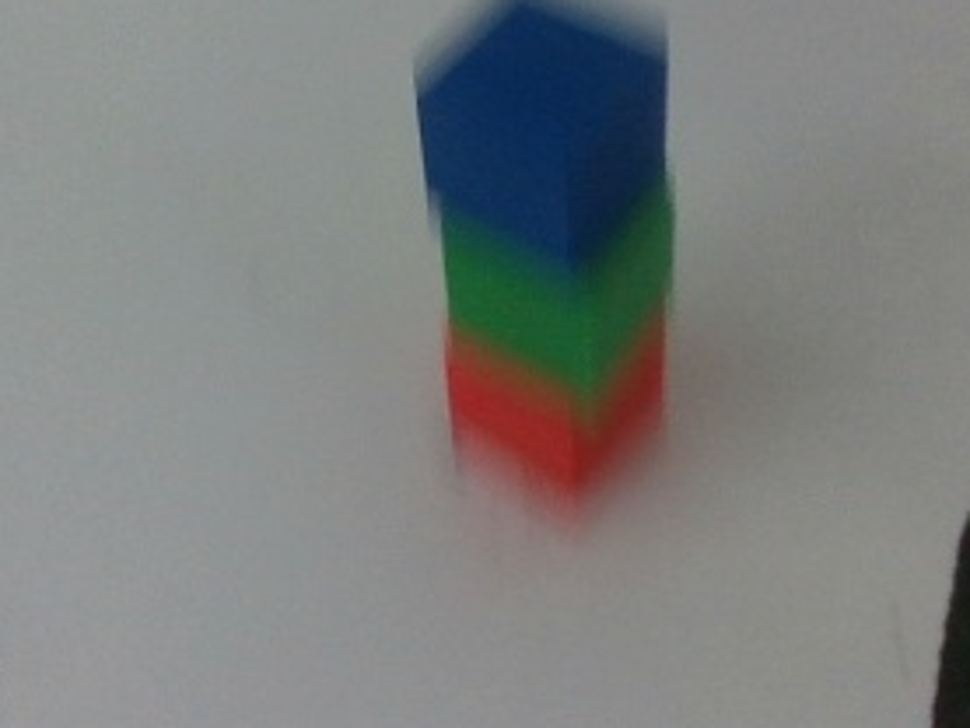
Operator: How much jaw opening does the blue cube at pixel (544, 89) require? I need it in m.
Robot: Approx. 0.070 meters.
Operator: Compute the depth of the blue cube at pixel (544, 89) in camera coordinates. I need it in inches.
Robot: Approx. 16.0 inches.
